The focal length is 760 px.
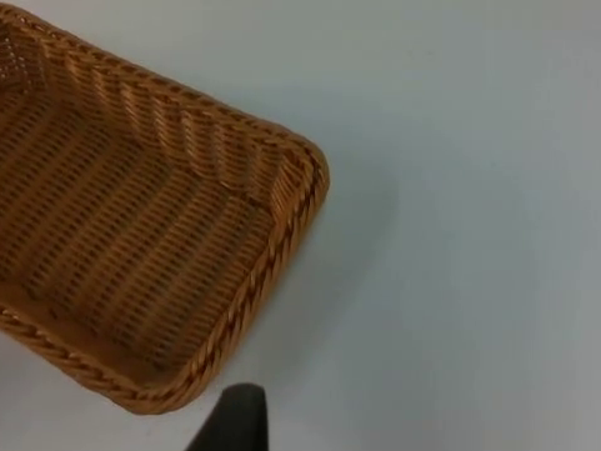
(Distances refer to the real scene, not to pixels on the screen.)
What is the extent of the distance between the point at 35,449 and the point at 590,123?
438 millimetres

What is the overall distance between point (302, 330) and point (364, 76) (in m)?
0.218

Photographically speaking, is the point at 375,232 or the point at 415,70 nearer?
the point at 375,232

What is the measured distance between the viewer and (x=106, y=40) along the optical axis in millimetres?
617

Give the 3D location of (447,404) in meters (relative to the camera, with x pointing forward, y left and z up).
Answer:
(0.457, -0.088, -0.107)

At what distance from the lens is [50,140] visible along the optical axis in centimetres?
54.7

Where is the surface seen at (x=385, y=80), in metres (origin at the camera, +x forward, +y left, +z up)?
(0.590, -0.066, 0.112)

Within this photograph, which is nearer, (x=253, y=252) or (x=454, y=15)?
(x=253, y=252)

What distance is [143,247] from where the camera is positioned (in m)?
0.501

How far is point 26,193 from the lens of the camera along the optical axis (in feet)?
1.717

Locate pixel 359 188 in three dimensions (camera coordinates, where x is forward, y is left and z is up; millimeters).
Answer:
(538, -42, 27)

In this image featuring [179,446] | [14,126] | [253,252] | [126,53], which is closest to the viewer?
[179,446]

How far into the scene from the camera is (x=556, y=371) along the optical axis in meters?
0.466

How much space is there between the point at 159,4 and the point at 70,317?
0.956 feet

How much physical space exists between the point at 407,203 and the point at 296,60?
156 millimetres

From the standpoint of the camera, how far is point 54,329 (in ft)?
1.424

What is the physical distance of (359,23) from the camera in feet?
2.043

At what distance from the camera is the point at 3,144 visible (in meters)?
0.545

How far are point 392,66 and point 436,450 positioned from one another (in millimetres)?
298

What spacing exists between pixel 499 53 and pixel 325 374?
29.9 cm

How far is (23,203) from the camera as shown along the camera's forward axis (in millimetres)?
519

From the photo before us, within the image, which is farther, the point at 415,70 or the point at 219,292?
the point at 415,70

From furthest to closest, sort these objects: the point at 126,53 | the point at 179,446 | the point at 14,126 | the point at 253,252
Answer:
the point at 126,53 → the point at 14,126 → the point at 253,252 → the point at 179,446
